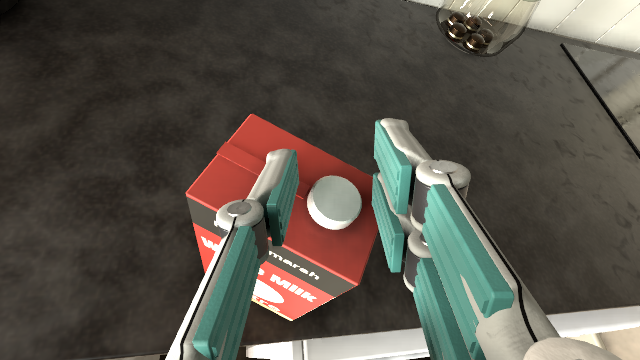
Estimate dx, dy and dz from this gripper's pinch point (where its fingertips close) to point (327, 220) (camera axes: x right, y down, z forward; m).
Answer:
(-0.003, 0.017, 0.011)

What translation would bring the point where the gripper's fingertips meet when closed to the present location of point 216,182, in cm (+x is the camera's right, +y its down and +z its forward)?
(-5.6, 0.0, 1.5)

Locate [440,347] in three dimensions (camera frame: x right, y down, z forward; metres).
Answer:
(0.030, 0.042, 0.077)

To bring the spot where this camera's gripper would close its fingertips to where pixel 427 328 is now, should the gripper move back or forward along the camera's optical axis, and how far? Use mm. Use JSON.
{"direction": "back", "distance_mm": 43}

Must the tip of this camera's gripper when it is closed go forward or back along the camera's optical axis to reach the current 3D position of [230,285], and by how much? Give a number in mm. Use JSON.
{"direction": "back", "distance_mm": 59}

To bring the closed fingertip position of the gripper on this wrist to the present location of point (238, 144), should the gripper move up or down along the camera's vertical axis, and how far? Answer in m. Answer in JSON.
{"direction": "up", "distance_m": 0.020}

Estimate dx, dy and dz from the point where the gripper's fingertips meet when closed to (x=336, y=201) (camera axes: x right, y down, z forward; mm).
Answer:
(1, 9, 16)

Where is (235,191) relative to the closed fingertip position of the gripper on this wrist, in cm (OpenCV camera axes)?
(-4.7, 0.4, 1.5)

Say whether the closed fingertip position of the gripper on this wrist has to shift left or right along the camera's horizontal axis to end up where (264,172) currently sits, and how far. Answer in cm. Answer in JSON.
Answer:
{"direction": "left", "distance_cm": 2.9}

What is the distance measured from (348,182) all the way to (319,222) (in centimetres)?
2.5

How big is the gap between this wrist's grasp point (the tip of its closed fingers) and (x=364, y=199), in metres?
0.037

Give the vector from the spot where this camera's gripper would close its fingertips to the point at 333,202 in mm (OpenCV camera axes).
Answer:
(0, 9, 15)

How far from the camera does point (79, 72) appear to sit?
348 millimetres

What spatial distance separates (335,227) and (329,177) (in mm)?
25

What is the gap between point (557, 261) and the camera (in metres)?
0.396

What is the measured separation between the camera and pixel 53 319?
0.236 m

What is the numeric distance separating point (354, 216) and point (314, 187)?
0.077 feet

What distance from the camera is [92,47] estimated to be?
0.369 metres

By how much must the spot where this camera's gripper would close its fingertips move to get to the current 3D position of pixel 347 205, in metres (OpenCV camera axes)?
(0.006, 0.011, 0.016)

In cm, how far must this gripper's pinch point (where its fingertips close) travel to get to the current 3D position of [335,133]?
28.1
